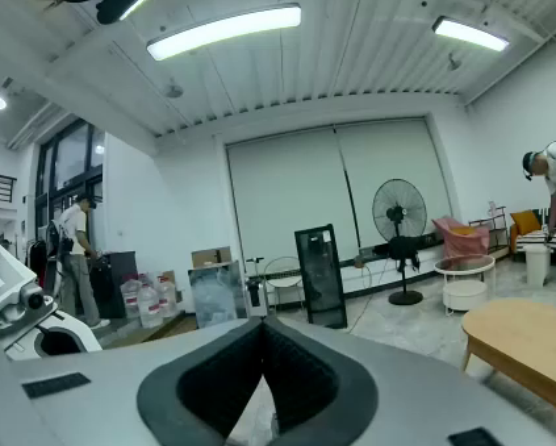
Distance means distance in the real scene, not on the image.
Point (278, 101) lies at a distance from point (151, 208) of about 2.6 meters.
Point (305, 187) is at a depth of 3.0 meters.
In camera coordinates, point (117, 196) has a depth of 2.9 meters.
